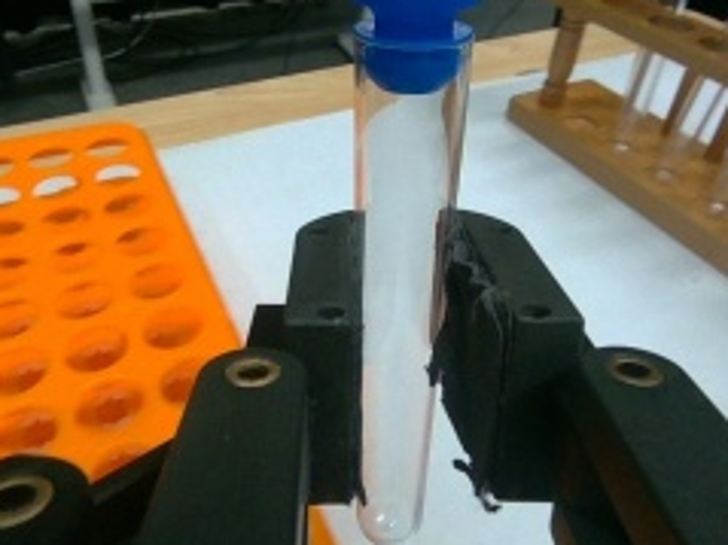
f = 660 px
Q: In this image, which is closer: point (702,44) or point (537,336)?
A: Point (537,336).
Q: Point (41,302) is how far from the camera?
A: 8.0 inches.
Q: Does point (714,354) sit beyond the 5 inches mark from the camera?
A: Yes.
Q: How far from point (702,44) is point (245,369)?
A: 12.1 inches.
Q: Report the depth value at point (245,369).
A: 2.9 inches.
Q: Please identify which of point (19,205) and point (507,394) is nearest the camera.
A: Point (507,394).
